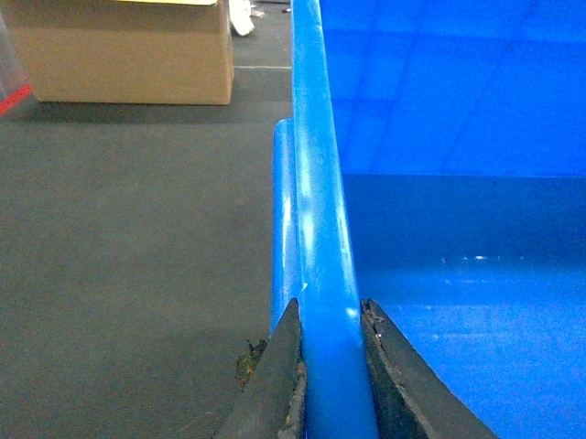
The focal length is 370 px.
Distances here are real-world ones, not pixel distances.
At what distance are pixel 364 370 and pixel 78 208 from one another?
24.24 inches

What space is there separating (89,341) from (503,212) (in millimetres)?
422

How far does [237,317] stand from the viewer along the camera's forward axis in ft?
1.395

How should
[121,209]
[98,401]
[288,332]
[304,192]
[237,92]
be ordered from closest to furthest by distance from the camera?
1. [288,332]
2. [304,192]
3. [98,401]
4. [121,209]
5. [237,92]

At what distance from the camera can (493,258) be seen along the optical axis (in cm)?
29.5

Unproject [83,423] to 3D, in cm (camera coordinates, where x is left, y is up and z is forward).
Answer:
(19.5, -17.5, 32.9)

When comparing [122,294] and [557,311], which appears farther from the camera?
[122,294]

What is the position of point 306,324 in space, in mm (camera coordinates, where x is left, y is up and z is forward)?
(-1, -22, 85)

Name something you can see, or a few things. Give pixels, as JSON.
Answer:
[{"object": "cardboard box", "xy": [128, 49]}]

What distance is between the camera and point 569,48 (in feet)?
0.750

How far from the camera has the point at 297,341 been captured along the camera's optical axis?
0.081m

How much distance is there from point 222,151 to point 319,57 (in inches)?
23.63

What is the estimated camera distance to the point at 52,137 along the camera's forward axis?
2.392 ft

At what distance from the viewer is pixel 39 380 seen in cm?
35.9

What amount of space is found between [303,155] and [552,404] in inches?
9.18

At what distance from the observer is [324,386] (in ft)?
0.249

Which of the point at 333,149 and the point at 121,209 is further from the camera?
the point at 121,209

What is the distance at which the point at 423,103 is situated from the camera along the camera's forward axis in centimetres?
25.4
